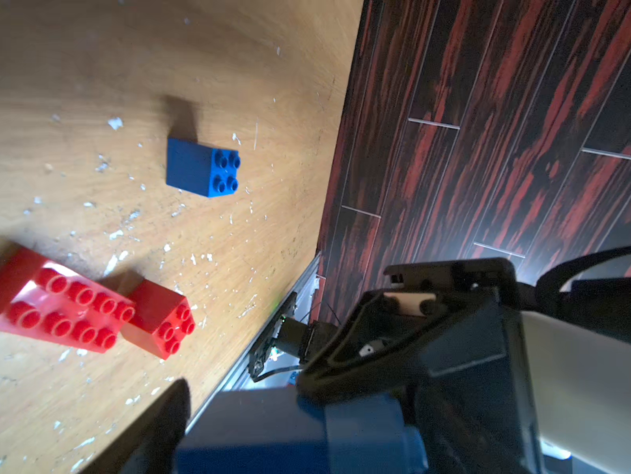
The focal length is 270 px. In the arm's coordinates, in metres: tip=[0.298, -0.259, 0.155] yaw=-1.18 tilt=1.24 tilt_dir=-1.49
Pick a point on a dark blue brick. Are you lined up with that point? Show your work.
Dark blue brick: pixel (202, 168)
Where the gripper would land if lowered vertically: (57, 290)
Gap right in the picture ≈ 0.101 m
Gap up in the picture ≈ 0.008 m
Picture right, in the arm's axes = (cos(yaw), sin(yaw)) = (cos(-1.18), sin(-1.18)) = (0.381, -0.925)
Picture up, in the arm's axes = (-sin(yaw), cos(yaw)) = (0.925, 0.381)
Move = gap right × picture right + gap up × picture up = 0.101 × (0.381, -0.925) + 0.008 × (0.925, 0.381) = (0.046, -0.090) m
New position = tip + move = (0.298, -0.259) + (0.046, -0.090) = (0.344, -0.349) m
Distance to move = √(0.046² + (-0.090)²) = 0.101 m
Lined up (within 0.02 m)? 0.101 ≥ 0.02, so no
